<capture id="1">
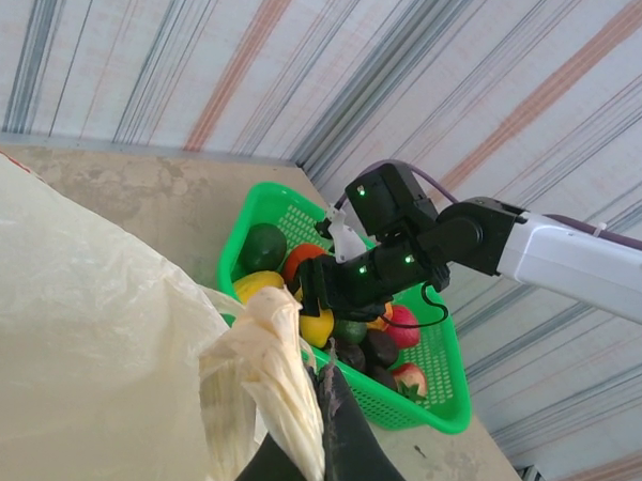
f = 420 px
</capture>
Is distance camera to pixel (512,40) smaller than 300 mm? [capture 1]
no
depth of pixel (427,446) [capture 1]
586 mm
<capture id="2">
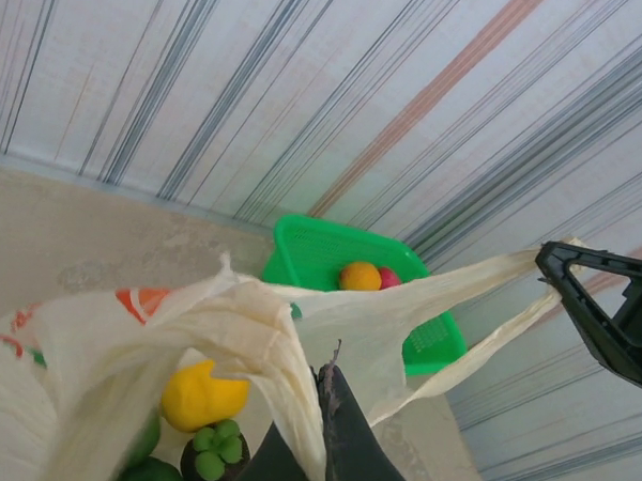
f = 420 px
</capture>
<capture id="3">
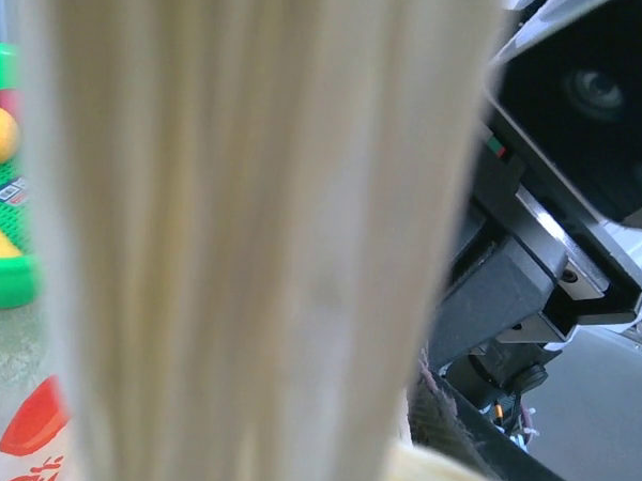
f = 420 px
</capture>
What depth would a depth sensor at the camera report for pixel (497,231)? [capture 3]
98 mm
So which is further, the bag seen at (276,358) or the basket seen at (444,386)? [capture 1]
the basket
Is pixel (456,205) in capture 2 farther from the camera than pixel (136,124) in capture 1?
yes
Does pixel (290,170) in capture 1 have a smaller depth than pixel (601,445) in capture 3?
no
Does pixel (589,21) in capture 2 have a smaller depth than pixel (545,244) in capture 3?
no
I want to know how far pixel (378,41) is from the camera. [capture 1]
773 mm
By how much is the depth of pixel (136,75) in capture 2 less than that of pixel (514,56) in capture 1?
203 mm
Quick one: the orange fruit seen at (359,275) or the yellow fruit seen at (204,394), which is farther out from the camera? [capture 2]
the orange fruit
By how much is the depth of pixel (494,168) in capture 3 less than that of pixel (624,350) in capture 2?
121 mm
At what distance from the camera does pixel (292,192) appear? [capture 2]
726 mm
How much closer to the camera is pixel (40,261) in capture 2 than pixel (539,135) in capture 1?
241 mm
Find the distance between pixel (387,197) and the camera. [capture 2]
814 mm
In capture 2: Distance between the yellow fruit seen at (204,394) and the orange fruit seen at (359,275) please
410 mm
